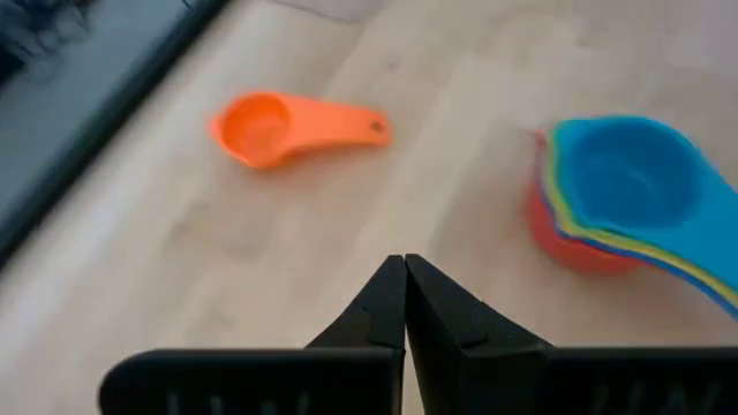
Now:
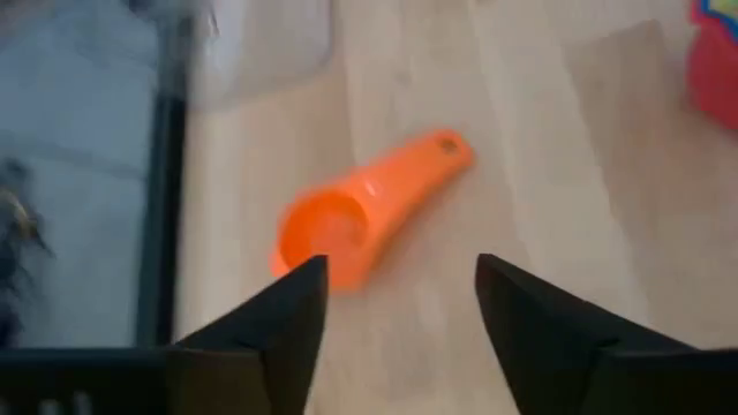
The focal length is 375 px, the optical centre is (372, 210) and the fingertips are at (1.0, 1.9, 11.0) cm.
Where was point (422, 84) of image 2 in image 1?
[398, 79]
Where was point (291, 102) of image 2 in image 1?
[315, 29]
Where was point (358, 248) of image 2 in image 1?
[271, 146]
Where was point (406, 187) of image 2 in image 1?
[331, 132]
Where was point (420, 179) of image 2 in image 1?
[343, 133]
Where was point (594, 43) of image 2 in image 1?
[505, 135]
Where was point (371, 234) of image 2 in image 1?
[286, 144]
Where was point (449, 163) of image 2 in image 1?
[367, 138]
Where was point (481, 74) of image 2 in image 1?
[435, 100]
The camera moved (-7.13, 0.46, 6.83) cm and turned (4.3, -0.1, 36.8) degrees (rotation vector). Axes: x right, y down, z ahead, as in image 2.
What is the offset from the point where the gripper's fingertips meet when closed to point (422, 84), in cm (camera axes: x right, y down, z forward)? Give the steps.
Same point in image 1: (398, 79)
Lens distortion: small
Corrected for the turn = (398, 79) rotated by (-4.3, 0.1, -36.8) degrees = (325, 118)
Shift in x = 325 − 422 = -97 px
Pixels from centre = 325 − 372 = -47 px
Depth = (focal length × move right − pixels from centre × move ahead) ÷ shift = (375 × (-7.13) − (-47) × 6.83) ÷ (-97) = (-2673.75 − (-321.01)) ÷ (-97) = -2352.74 ÷ (-97) = 24.3 cm
Right of the camera = (x − centre x) × depth ÷ focal length = (422 − 372) × 24.3 ÷ 375 = 3.2 cm
Down from the camera = (y − centre y) × depth ÷ focal length = (84 − 210) × 24.3 ÷ 375 = -8.2 cm
From the fingertips = (right, down, depth) − fingertips = (3.2, -8.2, 24.3) − (1.0, 1.9, 11.0) = (2.2, -10.1, 13.3) cm
Is that point where the fingertips would close? no
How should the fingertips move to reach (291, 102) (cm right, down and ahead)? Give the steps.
Same point in image 1: (315, 29)
Lens distortion: small
Corrected for the turn = (315, 29) rotated by (-4.3, 0.1, -36.8) degrees = (231, 128)
Shift in x = 231 − 291 = -60 px
Pixels from centre = 231 − 372 = -141 px
Depth = (focal length × move right − pixels from centre × move ahead) ÷ shift = (375 × (-7.13) − (-141) × 6.83) ÷ (-60) = (-2673.75 − (-963.03)) ÷ (-60) = -1710.72 ÷ (-60) = 28.5 cm
Right of the camera = (x − centre x) × depth ÷ focal length = (291 − 372) × 28.5 ÷ 375 = -6.2 cm
Down from the camera = (y − centre y) × depth ÷ focal length = (102 − 210) × 28.5 ÷ 375 = -8.2 cm
From the fingertips = (right, down, depth) − fingertips = (-6.2, -8.2, 28.5) − (1.0, 1.9, 11.0) = (-7.2, -10.1, 17.5) cm
Is that point where the fingertips would close? no
